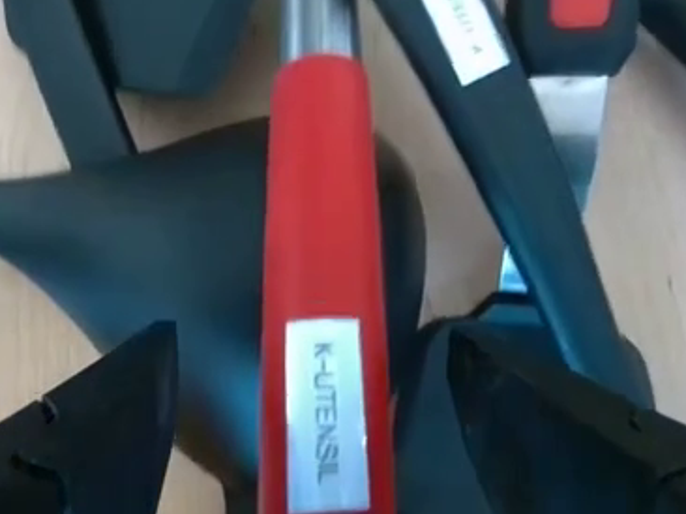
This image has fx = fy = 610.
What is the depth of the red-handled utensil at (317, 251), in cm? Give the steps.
Actual size ≈ 2.1 cm
Edge pixels: (265, 251), (381, 251)
Size in the image = 381 − 265 = 116 px
Depth = focal length × actual size / size in the image = 610 × 2.1 / 116 = 11.0 cm
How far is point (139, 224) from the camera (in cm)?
14.0
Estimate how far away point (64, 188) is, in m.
0.154
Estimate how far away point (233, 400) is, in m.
0.128
